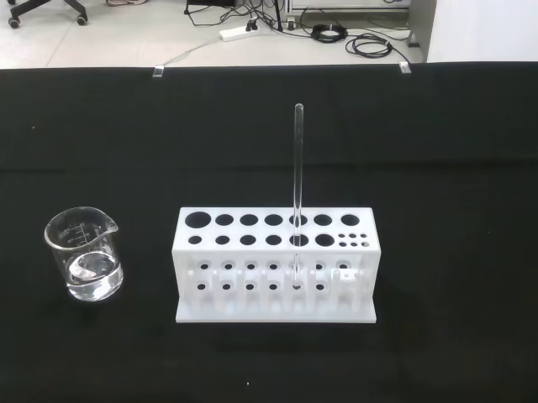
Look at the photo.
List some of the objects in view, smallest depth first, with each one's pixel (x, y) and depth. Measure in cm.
- glass stirring rod: [298, 125]; 49.1 cm
- white test tube rack: [231, 264]; 58.3 cm
- glass beaker: [79, 238]; 60.8 cm
- coiled black cable: [353, 46]; 269.3 cm
- white power strip: [239, 33]; 277.7 cm
- coiled black cable: [318, 34]; 278.0 cm

